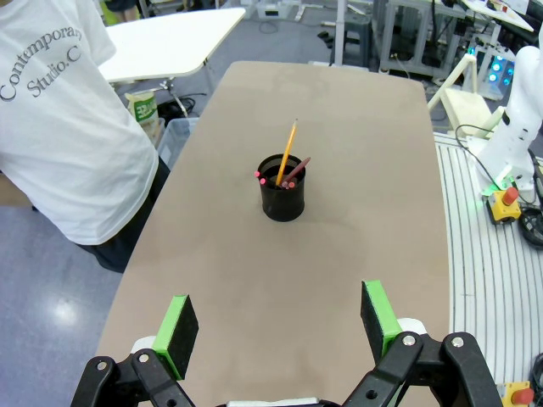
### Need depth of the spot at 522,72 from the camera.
50.7 centimetres

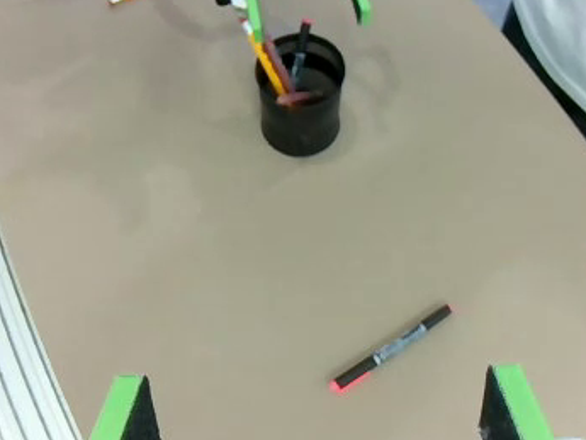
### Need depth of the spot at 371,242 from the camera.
59.1 centimetres

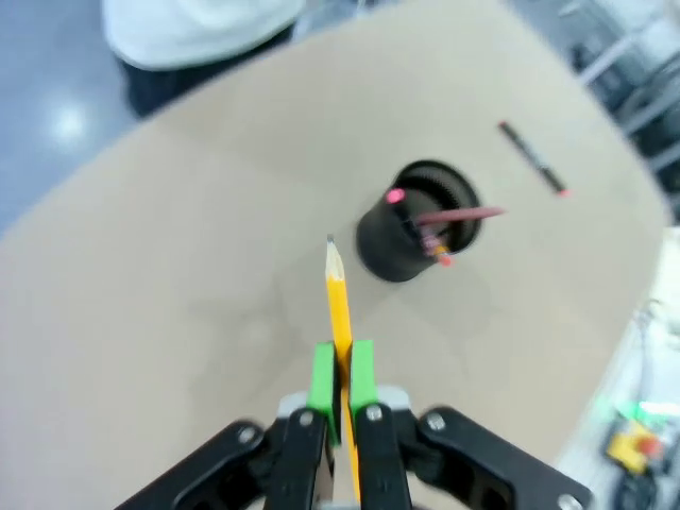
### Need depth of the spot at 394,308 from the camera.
37.6 centimetres

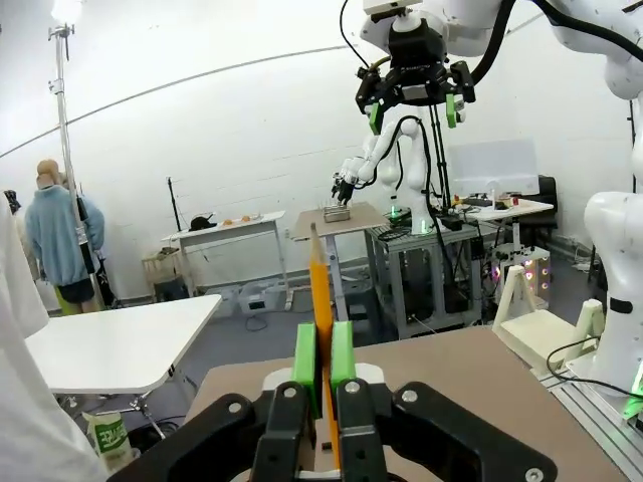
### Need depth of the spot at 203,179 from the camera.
412.4 centimetres

